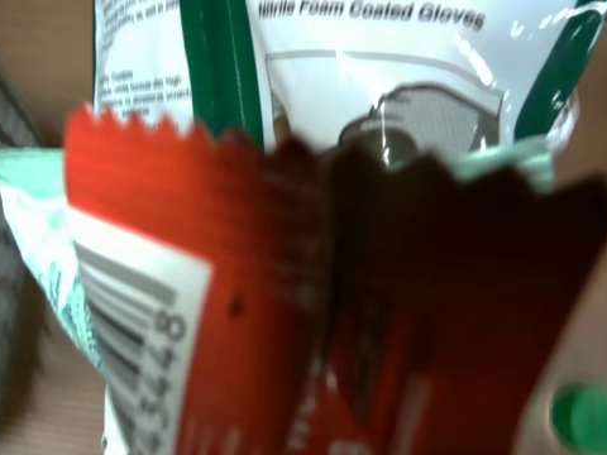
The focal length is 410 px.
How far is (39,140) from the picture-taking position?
0.38 m

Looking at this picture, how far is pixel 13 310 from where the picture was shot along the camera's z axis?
0.35 metres

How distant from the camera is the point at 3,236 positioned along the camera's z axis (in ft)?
1.02

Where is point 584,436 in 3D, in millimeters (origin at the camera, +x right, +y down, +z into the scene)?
(254, 190, 386)

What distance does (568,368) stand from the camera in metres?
0.49

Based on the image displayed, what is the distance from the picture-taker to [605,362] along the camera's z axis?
50.0cm

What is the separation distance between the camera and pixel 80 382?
0.38m

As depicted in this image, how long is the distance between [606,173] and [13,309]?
706 mm

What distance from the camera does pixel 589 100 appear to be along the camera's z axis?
1.906ft

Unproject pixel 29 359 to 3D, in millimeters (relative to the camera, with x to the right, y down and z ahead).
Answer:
(-264, 128, 375)

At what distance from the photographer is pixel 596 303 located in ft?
1.69

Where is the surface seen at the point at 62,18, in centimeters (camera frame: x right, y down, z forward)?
(-28.1, -24.4, 45.6)

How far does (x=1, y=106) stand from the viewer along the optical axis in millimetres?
294
